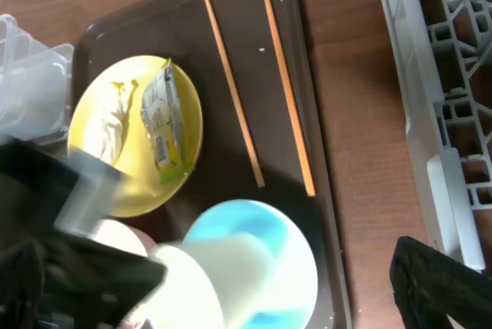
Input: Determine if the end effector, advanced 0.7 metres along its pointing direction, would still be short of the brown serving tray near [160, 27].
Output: No.
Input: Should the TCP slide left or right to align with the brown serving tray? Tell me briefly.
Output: Left, no doubt.
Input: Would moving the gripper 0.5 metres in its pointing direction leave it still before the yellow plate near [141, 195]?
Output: No.
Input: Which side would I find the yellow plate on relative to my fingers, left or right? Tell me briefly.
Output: My answer: left.
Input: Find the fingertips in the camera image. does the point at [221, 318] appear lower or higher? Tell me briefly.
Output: In the camera image, the point at [221, 318] appears lower than the fingertips.
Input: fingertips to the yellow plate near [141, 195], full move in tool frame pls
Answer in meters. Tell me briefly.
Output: It's 0.078 metres left, 0.148 metres down and 0.262 metres forward.
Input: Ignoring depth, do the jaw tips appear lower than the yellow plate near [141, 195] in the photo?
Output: Yes.
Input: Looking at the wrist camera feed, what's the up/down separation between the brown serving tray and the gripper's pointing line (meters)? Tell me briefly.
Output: Around 0.016 metres up, I think.
